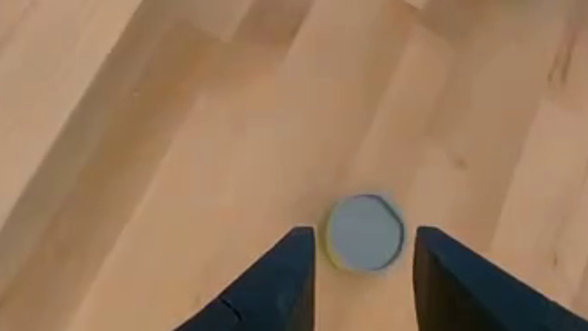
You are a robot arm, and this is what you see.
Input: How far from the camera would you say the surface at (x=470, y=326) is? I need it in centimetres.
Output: 7.6 centimetres
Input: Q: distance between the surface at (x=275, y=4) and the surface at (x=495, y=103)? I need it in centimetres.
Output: 22.6 centimetres
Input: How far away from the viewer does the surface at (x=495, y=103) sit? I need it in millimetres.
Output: 537 millimetres
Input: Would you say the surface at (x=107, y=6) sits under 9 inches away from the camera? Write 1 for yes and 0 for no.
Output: 0
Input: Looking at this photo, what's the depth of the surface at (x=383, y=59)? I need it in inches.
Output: 20.6 inches
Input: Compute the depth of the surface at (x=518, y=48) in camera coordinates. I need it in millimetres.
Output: 556 millimetres
